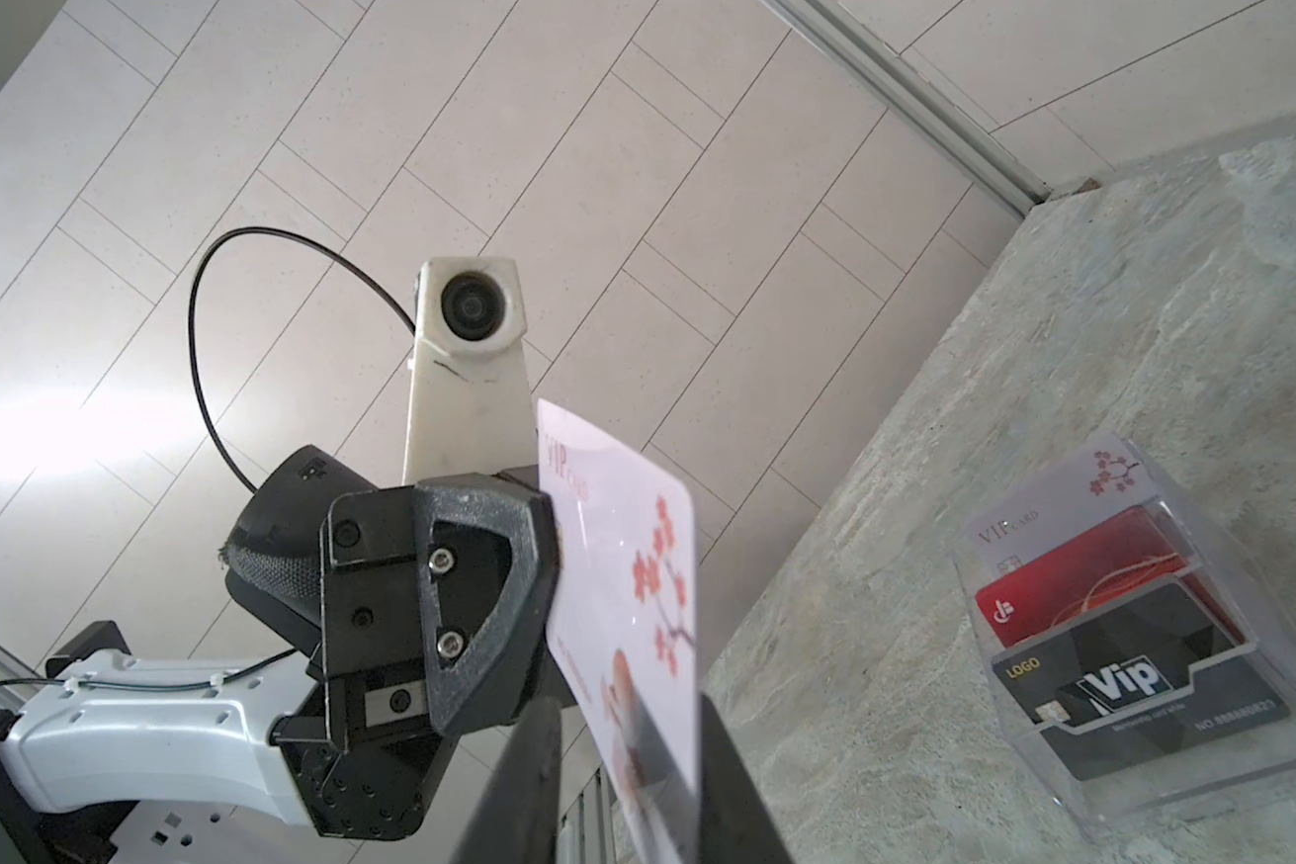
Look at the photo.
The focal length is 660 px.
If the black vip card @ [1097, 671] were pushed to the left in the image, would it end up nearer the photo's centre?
yes

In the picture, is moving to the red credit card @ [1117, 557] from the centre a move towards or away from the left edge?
away from

